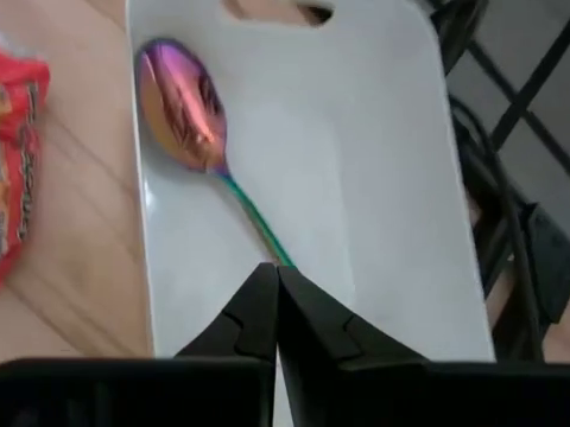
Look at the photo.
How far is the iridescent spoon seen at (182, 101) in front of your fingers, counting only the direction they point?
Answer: 95 mm in the pointing direction.
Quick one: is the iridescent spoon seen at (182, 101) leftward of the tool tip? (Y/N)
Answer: Y.
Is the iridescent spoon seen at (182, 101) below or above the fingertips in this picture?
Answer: In the picture, the iridescent spoon seen at (182, 101) is above the fingertips.
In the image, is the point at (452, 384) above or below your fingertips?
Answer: In the image, the point at (452, 384) is below the fingertips.
